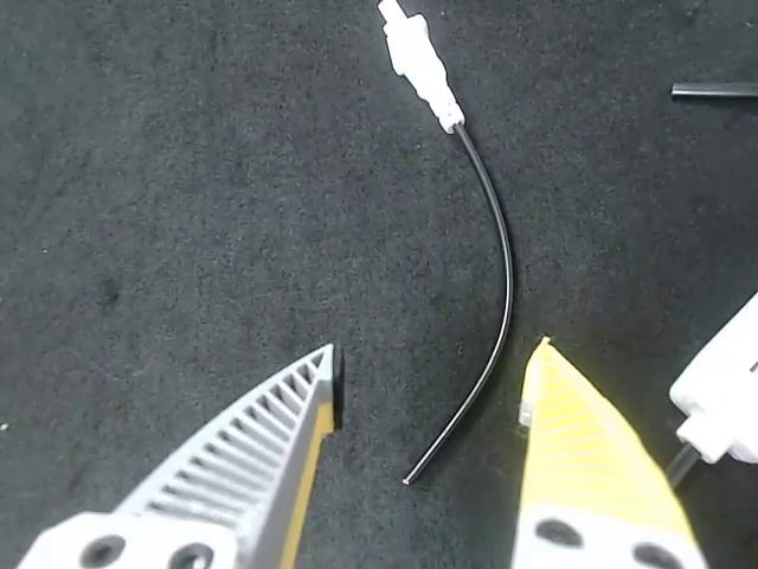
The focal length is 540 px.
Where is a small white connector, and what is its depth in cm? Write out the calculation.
Position in the image: (415, 58)
Endpoints: (398, 74), (438, 58)
Span in the image = √((438 - 398)² + (74 - 58)²) = 43 px
Real span ≈ 1.5 cm
Distance from the camera = focal length × real span / span in the image = 540 × 1.5 / 43 = 18.8 cm
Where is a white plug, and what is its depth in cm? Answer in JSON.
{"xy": [717, 388], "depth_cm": 14.8}
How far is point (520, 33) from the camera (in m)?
0.198
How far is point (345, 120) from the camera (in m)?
0.198
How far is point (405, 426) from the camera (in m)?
0.165
